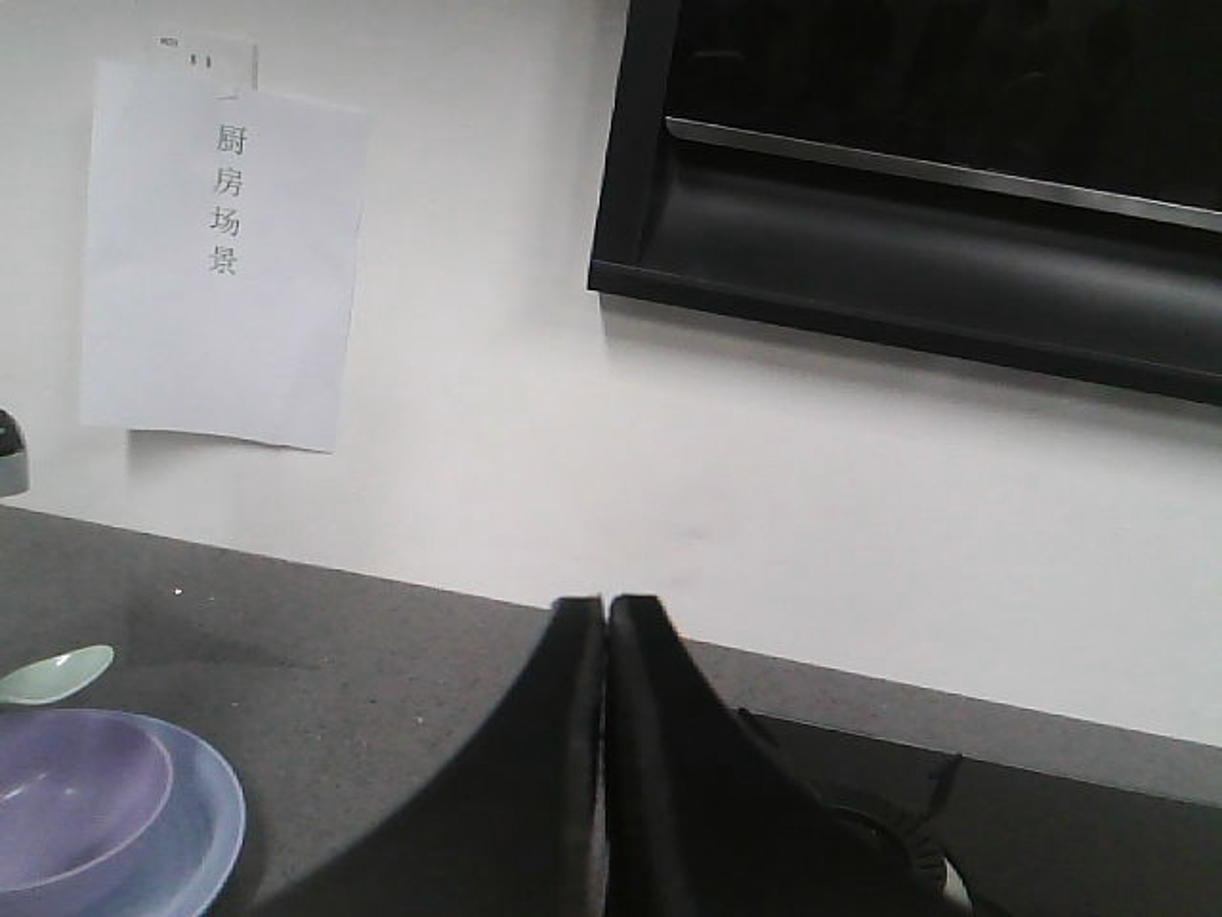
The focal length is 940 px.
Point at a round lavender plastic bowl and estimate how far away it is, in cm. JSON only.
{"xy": [86, 778], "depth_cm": 54.9}
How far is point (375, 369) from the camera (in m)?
0.813
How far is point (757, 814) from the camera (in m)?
0.071
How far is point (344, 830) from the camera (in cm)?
55.7
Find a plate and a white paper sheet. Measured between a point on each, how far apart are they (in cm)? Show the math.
Plate: at (188, 851), depth ≈ 50.3 cm
White paper sheet: at (222, 199), depth ≈ 75.7 cm
Offset across the image ≈ 41.5 cm
Depth offset = 75.7 - 50.3 = 25.4 cm
Straight-line distance = √(offset across the image² + depth offset²) = √(41.5² + 25.4²) = 48.7 cm
